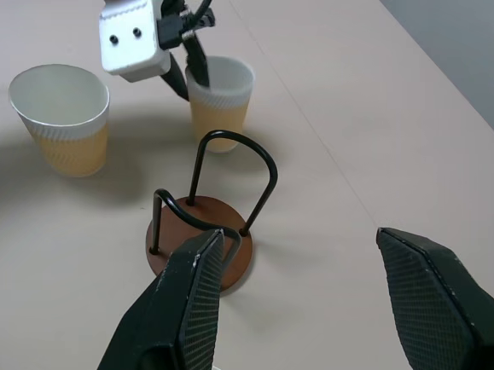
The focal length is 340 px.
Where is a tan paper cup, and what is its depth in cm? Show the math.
Pixel: (60, 101)
Opposite edges: (33, 138), (108, 91)
Span in the image = sqrt((108 - 33)**2 + (138 - 91)**2) = 89 px
Physical span ~ 7.5 cm
Distance = focal length * physical span / span in the image = 340 * 7.5 / 89 = 28.7 cm
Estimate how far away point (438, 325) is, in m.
0.069
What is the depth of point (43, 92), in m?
0.299
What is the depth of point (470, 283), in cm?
6.9
